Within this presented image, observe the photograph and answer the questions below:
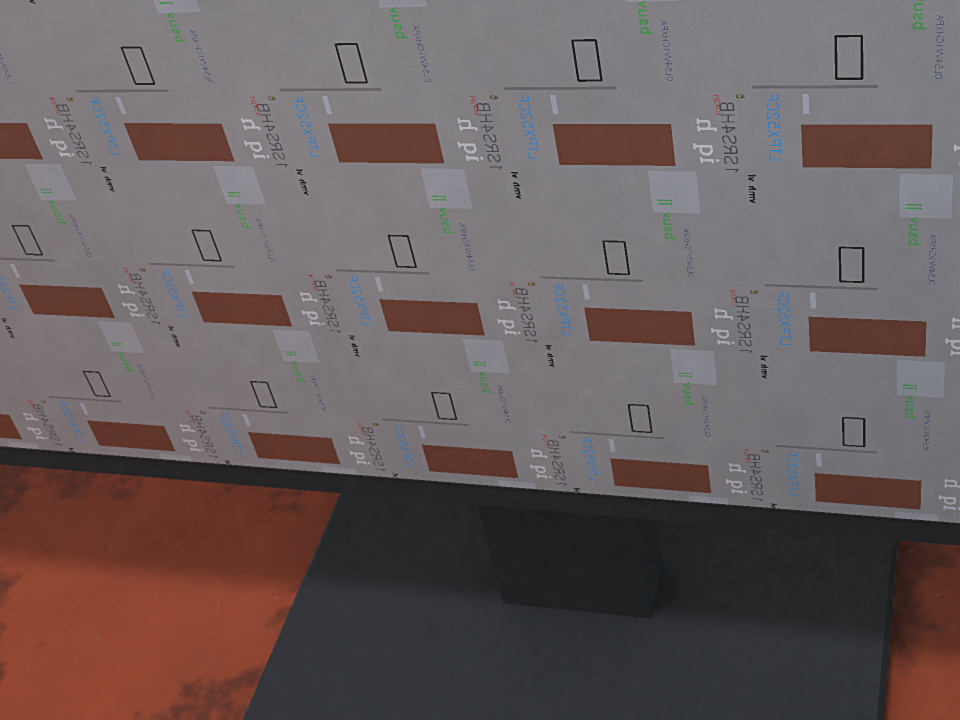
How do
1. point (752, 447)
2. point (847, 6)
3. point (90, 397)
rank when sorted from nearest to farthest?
point (847, 6)
point (752, 447)
point (90, 397)

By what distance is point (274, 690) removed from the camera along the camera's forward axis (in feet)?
1.763

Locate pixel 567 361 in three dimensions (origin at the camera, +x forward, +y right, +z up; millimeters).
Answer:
(438, 26, 0)

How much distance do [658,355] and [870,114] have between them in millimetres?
101

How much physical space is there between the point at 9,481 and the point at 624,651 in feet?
0.976

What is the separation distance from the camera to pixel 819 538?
0.544 metres

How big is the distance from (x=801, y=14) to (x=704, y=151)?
0.046 metres

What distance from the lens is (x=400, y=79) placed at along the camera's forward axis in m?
0.382

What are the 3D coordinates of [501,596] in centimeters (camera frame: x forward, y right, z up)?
(55.1, 0.8, -8.8)

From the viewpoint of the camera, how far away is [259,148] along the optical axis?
16.19 inches

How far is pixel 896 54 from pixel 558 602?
0.860ft

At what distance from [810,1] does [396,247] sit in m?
0.140

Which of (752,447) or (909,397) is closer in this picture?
(909,397)

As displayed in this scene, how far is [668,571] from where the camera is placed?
0.545 metres

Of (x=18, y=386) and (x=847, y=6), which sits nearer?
(x=847, y=6)

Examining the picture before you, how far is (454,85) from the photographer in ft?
1.244

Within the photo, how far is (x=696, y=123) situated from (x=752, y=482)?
0.131 meters

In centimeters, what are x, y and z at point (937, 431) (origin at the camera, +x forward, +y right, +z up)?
(41.9, 12.9, -2.0)

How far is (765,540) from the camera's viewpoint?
1.798ft

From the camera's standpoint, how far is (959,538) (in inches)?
17.61

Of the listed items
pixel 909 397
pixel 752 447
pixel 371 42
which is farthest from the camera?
pixel 752 447

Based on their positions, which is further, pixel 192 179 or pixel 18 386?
pixel 18 386

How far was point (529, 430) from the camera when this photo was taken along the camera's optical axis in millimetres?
463
